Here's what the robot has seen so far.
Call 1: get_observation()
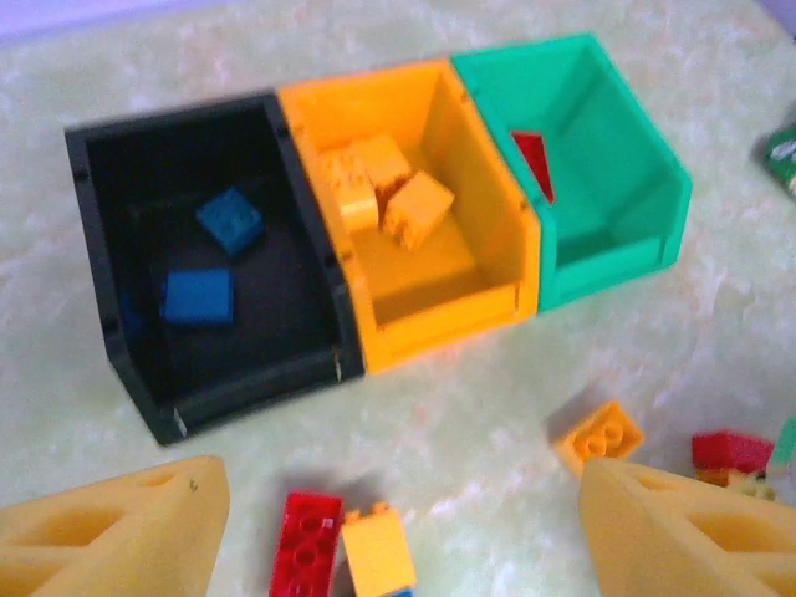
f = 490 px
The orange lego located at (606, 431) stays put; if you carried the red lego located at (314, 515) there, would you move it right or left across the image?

Right

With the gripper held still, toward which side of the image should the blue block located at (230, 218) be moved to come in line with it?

Right

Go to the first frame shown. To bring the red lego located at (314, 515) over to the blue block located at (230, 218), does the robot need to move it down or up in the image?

Up

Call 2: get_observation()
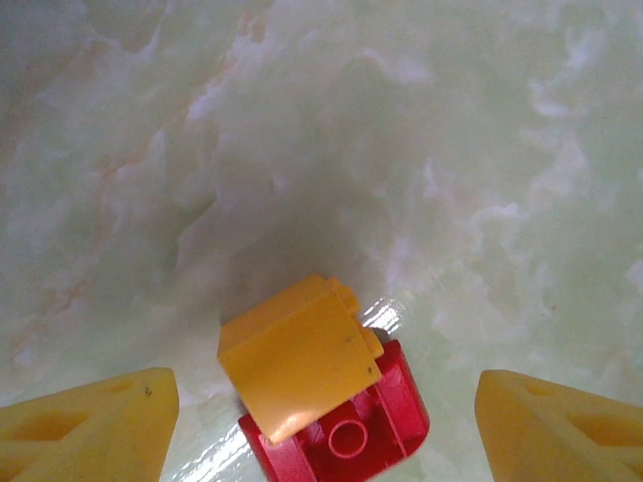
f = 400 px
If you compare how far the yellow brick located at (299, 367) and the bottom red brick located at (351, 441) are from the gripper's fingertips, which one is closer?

The yellow brick

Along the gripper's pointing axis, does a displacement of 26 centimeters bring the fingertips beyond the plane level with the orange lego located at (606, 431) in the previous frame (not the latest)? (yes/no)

Yes

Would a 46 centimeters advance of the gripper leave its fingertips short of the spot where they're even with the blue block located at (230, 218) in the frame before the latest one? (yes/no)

No

